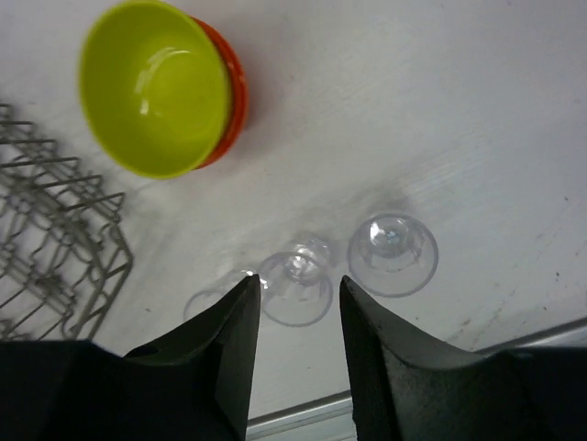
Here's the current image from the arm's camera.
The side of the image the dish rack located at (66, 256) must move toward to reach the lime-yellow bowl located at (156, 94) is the right.
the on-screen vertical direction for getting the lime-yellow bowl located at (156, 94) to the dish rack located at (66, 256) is down
